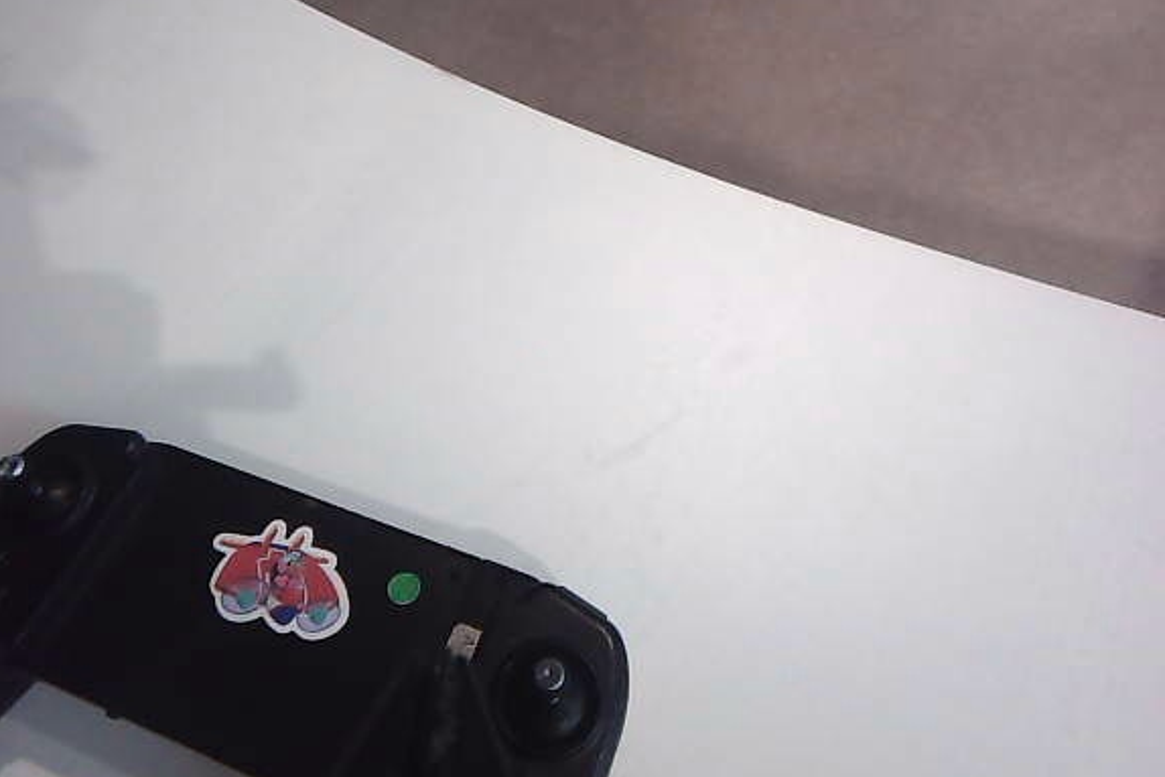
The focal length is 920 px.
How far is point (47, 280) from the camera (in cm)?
38.8
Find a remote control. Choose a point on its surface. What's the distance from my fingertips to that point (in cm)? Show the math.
Where the fingertips would meet: pixel (440, 696), depth ≈ 9.6 cm
Remote control: pixel (173, 633), depth ≈ 28.2 cm
Forward = object depth - fingertip depth = 28.2 - 9.6 = 18.6 cm
Right of the fingertips ≈ -9.9 cm
Down from the fingertips ≈ 5.3 cm
Straight-line distance = sqrt(forward^2 + right^2 + down^2) = sqrt(18.6^2 + (-9.9)^2 + 5.3^2) = 21.7 cm
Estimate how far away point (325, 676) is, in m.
0.27
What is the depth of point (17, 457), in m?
0.29
